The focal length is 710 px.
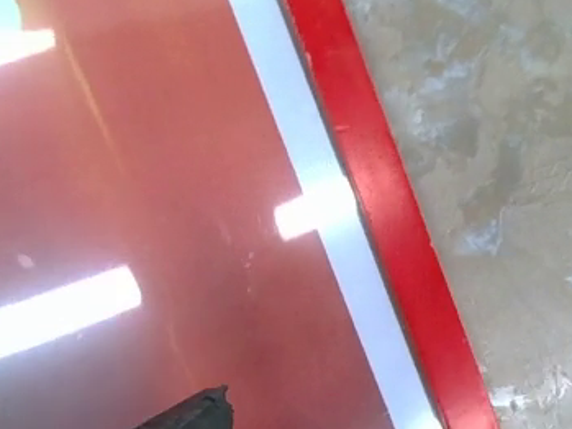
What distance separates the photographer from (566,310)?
287mm

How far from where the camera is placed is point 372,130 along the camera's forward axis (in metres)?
0.280

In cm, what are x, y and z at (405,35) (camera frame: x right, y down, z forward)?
(4.9, -7.3, 29.2)

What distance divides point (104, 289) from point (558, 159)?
0.618 feet

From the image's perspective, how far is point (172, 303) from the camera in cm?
27.9

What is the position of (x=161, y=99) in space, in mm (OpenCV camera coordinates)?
(-44, -42, 285)

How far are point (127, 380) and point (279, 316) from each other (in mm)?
60

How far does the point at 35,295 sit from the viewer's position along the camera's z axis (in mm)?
273

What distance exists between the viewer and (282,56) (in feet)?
0.927

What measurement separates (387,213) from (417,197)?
17 mm

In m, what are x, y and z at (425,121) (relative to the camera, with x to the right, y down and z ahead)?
(0.057, -0.038, 0.290)

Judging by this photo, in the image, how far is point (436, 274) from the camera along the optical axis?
28.0 centimetres

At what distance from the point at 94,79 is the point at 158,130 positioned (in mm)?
28

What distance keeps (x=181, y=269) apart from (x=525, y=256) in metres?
0.139

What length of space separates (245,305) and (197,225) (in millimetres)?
35

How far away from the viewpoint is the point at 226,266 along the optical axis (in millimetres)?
282

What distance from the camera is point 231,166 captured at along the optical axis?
0.285 meters

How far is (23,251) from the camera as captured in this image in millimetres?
276
